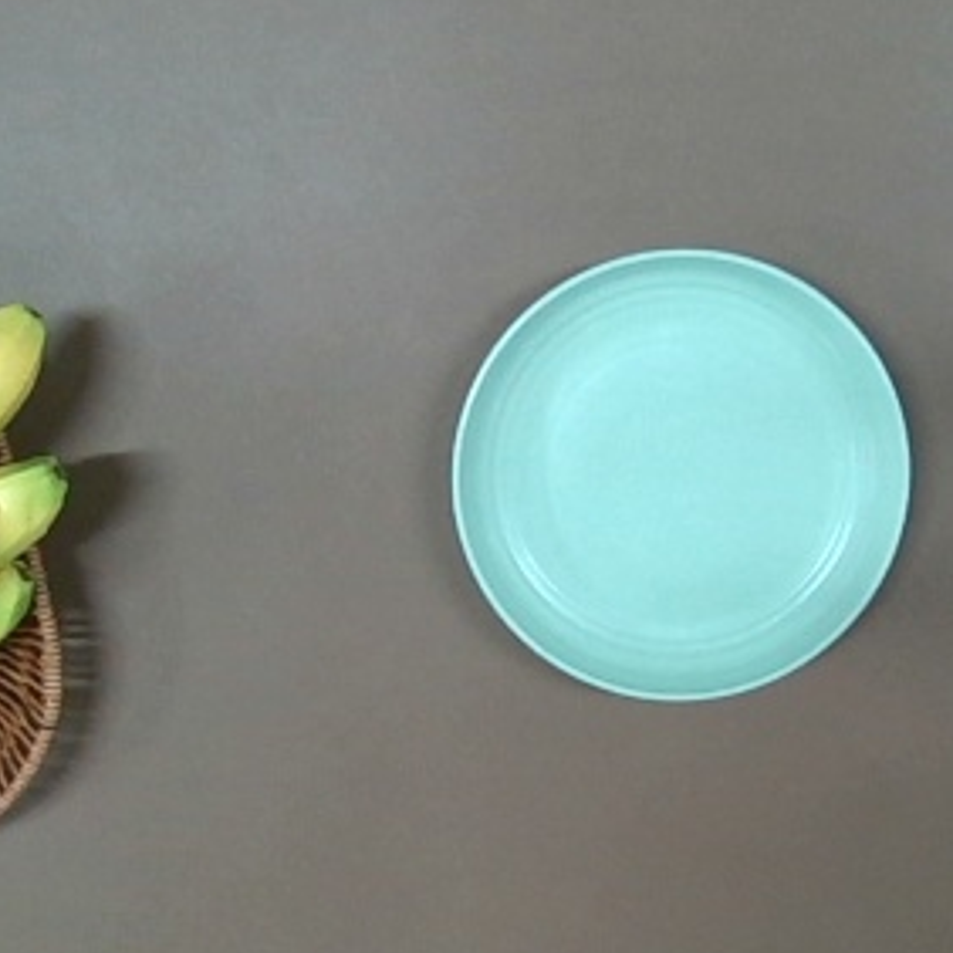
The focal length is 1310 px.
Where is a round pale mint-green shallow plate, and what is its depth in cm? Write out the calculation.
Pixel: (680, 447)
Edges: (454, 474), (907, 474)
Size in pixels = 907 - 454 = 453 px
Actual size ~ 19.8 cm
Depth = focal length * actual size / size in pixels = 1310 * 19.8 / 453 = 57.3 cm
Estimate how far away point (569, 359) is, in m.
0.58
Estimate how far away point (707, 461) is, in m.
0.59
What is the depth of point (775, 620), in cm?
60.0
